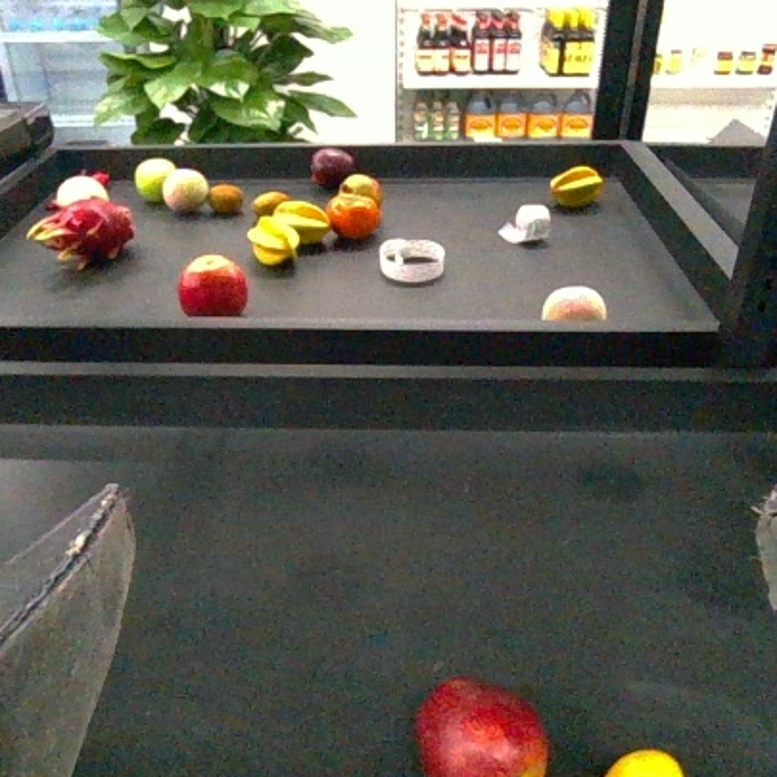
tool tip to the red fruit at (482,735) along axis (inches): 8.2
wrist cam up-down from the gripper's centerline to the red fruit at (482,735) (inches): down by 15.2
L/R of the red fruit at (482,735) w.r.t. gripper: right
